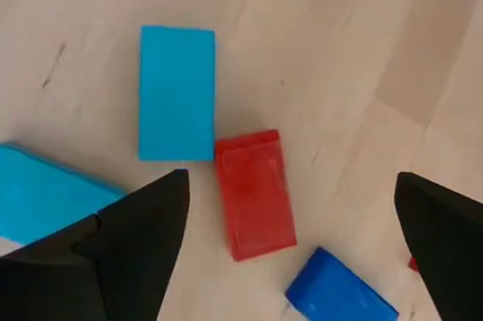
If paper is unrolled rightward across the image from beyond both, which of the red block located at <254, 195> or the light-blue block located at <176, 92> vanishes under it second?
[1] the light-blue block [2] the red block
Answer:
2
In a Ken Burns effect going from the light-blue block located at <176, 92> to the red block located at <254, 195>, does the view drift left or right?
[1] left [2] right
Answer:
2
